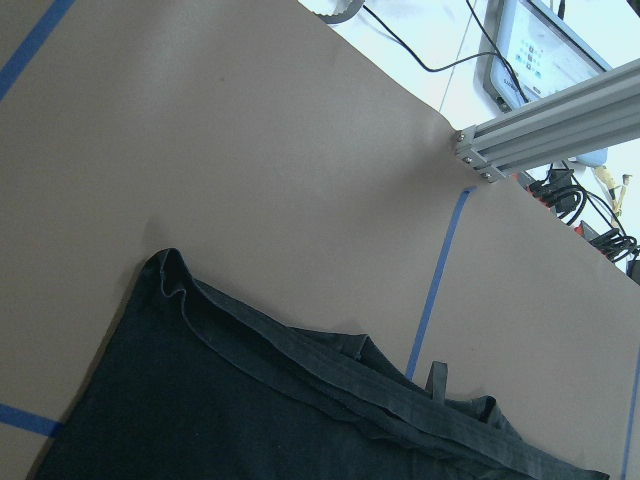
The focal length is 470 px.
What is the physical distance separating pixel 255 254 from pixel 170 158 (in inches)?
3.94

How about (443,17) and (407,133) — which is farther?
(443,17)

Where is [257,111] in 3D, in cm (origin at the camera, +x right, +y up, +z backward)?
(-5.4, 11.3, -40.0)

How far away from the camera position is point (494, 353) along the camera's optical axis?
1.678 ft

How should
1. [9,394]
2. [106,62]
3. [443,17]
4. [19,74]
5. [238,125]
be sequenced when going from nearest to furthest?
[9,394] < [19,74] < [106,62] < [238,125] < [443,17]

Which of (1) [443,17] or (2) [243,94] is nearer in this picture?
(2) [243,94]

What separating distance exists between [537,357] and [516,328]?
1.95 inches

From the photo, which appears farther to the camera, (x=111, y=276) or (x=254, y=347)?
(x=254, y=347)

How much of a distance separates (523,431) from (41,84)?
0.565m

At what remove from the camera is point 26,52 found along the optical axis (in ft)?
1.034

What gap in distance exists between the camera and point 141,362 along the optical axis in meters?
0.326

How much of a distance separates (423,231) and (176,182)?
25.1 centimetres

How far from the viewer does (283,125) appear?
41.1 cm

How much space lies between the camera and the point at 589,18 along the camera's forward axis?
89.7cm

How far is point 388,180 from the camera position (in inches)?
18.31

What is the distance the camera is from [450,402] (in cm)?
46.5

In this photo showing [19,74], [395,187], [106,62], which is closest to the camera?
[19,74]

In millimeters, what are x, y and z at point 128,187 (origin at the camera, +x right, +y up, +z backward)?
(-140, 40, -339)

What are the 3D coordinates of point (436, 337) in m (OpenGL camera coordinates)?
(0.118, -0.096, -0.472)

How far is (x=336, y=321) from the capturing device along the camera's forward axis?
1.360 feet

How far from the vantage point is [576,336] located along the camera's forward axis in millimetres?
592

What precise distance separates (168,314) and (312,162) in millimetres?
183

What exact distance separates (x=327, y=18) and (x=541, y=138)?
0.295 meters
